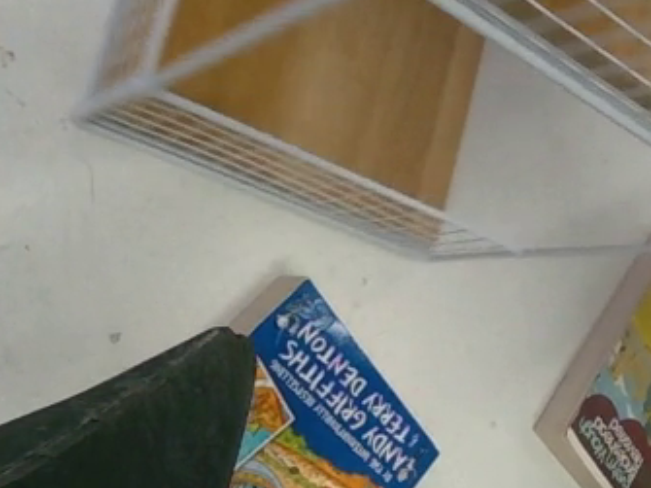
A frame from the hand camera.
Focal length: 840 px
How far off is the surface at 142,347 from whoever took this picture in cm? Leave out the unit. 40.0
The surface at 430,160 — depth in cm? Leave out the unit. 47.8
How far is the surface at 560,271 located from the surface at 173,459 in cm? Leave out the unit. 45.5
